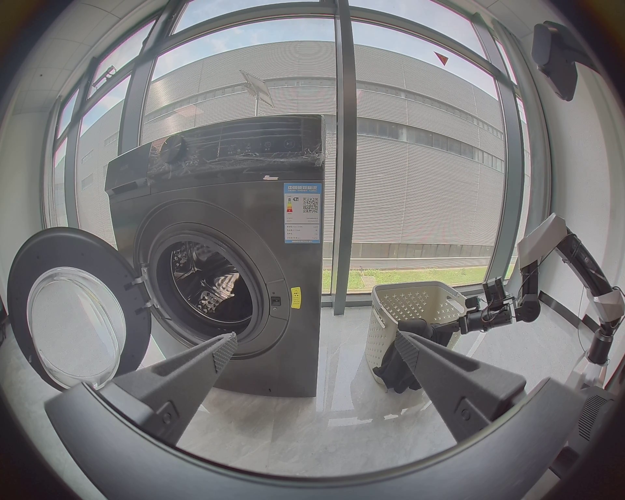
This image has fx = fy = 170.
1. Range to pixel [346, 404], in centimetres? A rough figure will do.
48 cm
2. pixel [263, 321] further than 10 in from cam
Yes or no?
Yes
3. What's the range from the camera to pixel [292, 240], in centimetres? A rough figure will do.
32 cm
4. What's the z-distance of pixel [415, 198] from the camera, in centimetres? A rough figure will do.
92 cm
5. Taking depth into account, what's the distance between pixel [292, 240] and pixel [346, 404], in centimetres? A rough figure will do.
64 cm
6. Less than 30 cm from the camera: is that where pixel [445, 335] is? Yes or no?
No
